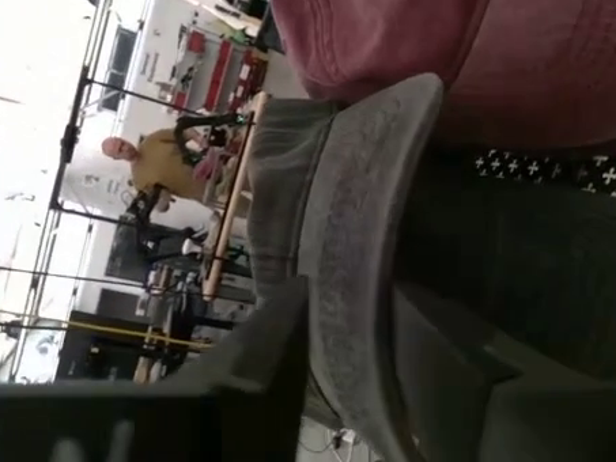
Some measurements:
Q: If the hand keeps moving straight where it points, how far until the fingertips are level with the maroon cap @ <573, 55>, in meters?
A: 0.08 m.
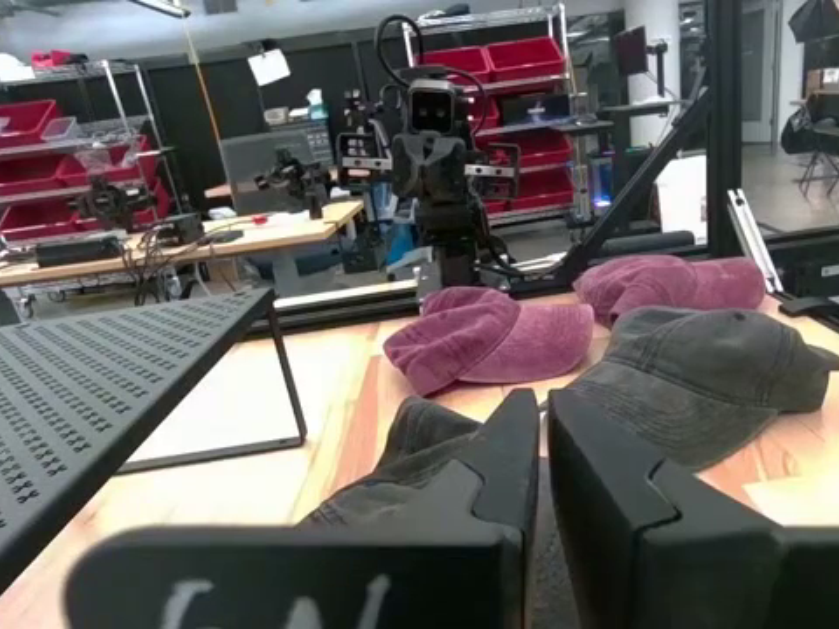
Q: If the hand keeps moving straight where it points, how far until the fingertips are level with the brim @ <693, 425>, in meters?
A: 0.25 m.
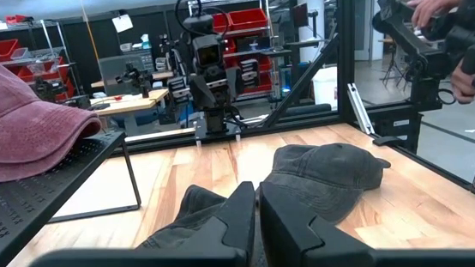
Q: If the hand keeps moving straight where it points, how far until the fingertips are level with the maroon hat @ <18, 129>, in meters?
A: 0.20 m.
